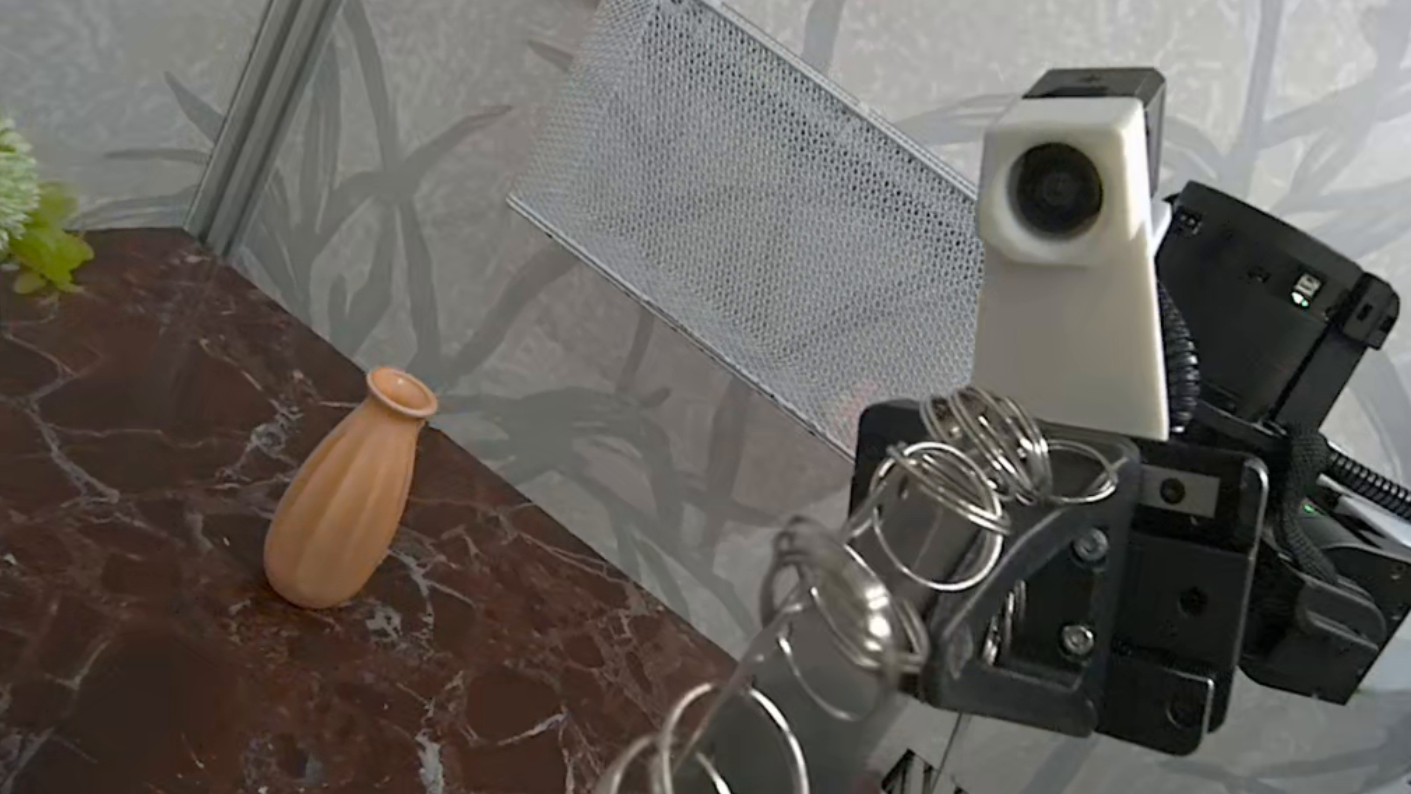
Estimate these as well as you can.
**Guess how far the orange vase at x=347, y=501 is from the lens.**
19.4in

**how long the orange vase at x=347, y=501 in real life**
5.2in

